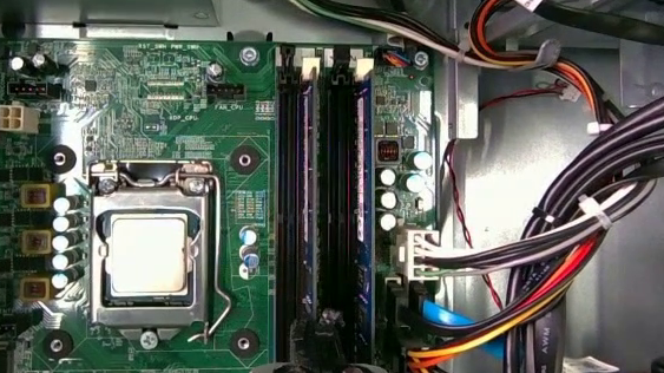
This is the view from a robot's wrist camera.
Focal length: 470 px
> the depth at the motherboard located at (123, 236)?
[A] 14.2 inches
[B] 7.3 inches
[B]
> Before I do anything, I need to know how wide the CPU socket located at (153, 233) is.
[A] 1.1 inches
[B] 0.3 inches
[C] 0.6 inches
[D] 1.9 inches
[D]
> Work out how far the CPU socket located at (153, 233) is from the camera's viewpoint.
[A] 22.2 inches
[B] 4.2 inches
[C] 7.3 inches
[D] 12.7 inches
[C]
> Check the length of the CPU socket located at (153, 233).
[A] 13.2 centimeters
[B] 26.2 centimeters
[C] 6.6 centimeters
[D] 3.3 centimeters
[C]
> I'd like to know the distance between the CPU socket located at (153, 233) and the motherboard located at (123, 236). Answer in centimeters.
1.2 centimeters
